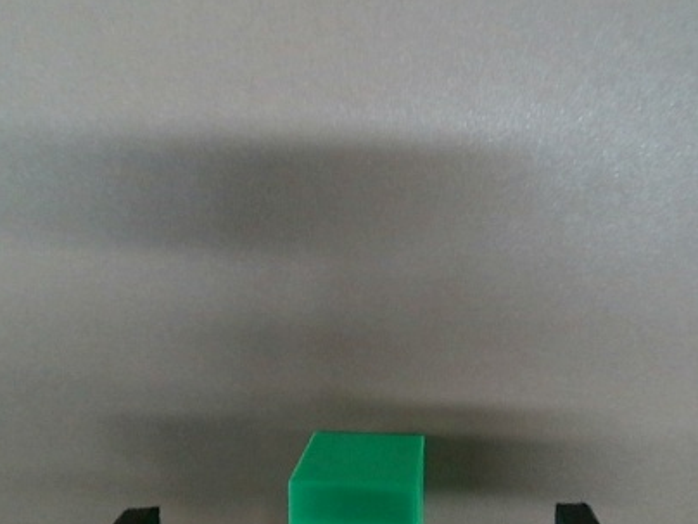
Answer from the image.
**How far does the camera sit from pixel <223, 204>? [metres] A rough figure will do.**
approximately 0.21 metres

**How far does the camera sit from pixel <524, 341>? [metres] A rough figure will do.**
approximately 0.20 metres

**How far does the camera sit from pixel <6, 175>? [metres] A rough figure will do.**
approximately 0.21 metres

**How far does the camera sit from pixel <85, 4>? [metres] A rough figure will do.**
approximately 0.20 metres

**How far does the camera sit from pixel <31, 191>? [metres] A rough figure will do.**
approximately 0.21 metres

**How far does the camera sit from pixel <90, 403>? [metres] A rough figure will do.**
approximately 0.22 metres

